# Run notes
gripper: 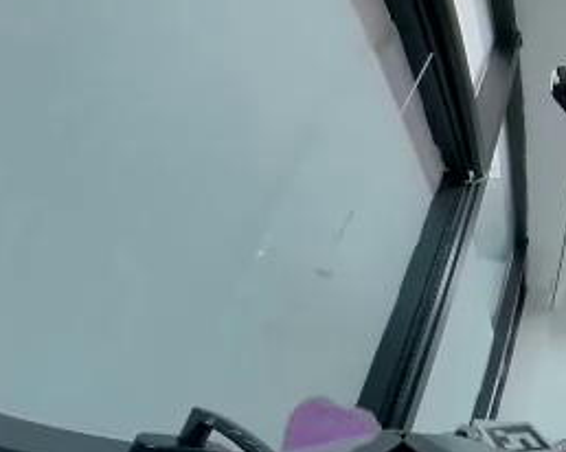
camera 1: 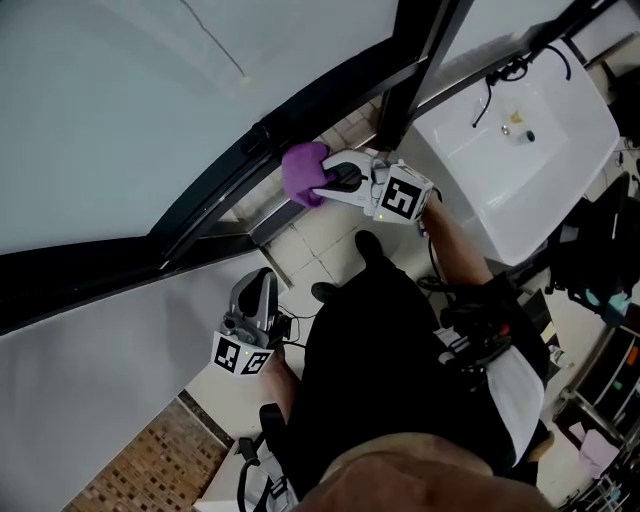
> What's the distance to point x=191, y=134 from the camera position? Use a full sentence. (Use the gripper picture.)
The depth of point x=191, y=134 is 0.357 m.
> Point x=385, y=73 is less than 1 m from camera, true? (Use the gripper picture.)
Yes
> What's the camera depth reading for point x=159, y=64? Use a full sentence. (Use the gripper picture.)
The range from the camera to point x=159, y=64 is 0.321 m.
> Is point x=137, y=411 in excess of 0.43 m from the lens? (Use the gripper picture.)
No
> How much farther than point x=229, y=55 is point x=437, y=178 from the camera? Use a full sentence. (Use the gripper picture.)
The difference in camera distance, point x=437, y=178 minus point x=229, y=55, is 0.465 m.
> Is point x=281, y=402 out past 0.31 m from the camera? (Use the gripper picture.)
Yes
